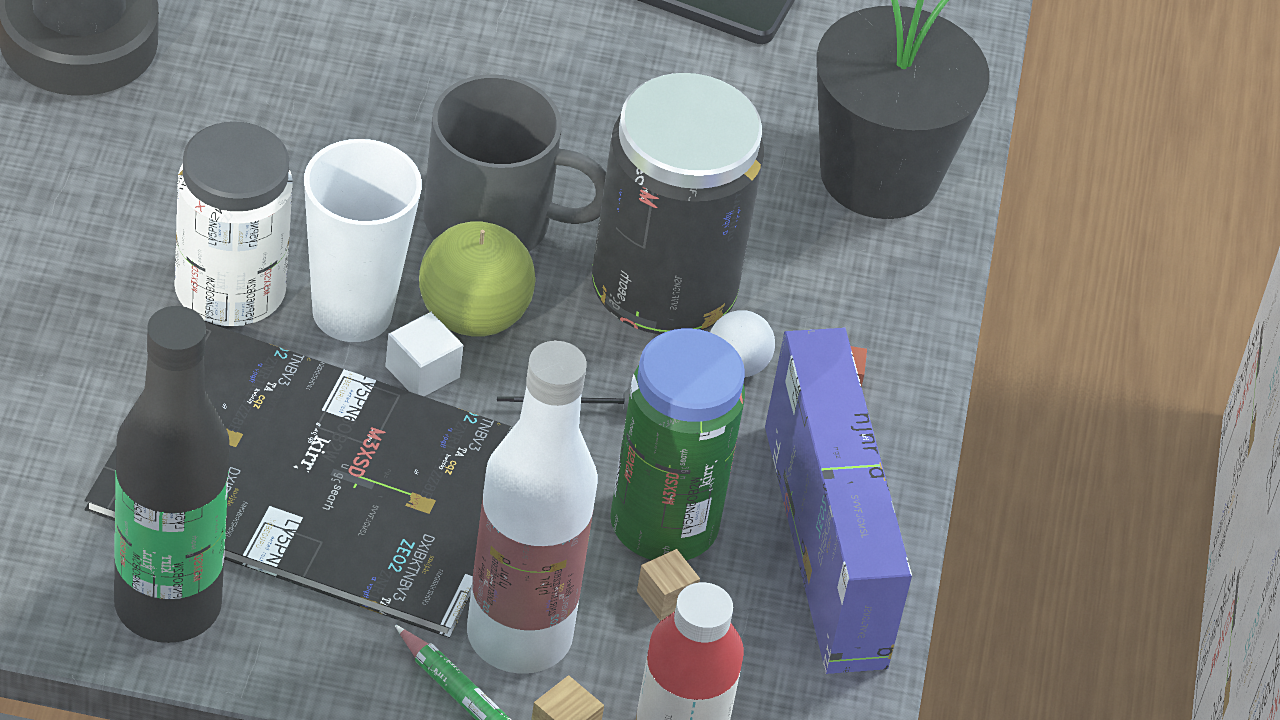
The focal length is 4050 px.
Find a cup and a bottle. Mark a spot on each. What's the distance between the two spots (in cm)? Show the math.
Cup: pixel (358, 234), depth ~ 231.2 cm
Bottle: pixel (535, 522), depth ~ 215.0 cm
Gap in the image plane ~ 19.0 cm
Depth gap = 231.2 - 215.0 = 16.2 cm
Distance = sqrt(gap in the image plane**2 + depth gap**2) = sqrt(19.0**2 + 16.2**2) = 25.0 cm
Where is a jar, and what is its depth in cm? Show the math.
Location: (233, 223)
Edges: (227, 325), (238, 122)
Size in pixels = sqrt((238 - 227)**2 + (325 - 122)**2) = 203 px
Physical size ~ 12.5 cm
Depth = focal length * physical size / size in pixels = 4050 * 12.5 / 203 = 249.4 cm
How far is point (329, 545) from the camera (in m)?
2.284
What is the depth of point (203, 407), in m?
2.125
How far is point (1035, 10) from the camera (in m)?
3.649
